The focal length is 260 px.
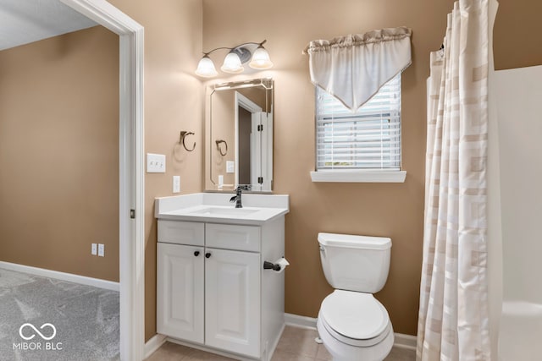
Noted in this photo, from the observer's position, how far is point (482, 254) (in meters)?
0.95

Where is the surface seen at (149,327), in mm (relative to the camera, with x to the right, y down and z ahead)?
(-772, 936, 1660)

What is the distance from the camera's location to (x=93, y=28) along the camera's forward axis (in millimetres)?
2504

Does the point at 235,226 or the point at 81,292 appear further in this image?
the point at 81,292

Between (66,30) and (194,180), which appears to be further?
(66,30)

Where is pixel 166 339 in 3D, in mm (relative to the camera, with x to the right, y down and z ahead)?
(-706, 1074, 1764)

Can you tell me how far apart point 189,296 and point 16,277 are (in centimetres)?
247

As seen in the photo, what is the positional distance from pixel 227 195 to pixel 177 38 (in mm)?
1228

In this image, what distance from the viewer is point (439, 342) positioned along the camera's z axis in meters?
1.20

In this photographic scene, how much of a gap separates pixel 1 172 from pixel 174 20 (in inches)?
114

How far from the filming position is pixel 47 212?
9.05 feet

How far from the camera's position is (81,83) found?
257 centimetres

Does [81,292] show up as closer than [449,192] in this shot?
No

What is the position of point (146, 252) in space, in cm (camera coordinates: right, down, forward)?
(-79, 45, 164)

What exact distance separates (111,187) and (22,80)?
1.73 m

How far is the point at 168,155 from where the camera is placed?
181cm

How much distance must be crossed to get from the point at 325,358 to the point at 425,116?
1.65 m

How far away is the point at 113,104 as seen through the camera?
95.8 inches

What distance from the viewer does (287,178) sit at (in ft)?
6.48

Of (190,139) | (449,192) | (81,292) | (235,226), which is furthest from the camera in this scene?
(81,292)

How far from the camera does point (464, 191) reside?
993 millimetres

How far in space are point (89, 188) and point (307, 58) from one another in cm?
236

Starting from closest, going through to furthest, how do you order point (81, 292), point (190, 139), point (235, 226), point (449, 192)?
point (449, 192) → point (235, 226) → point (190, 139) → point (81, 292)
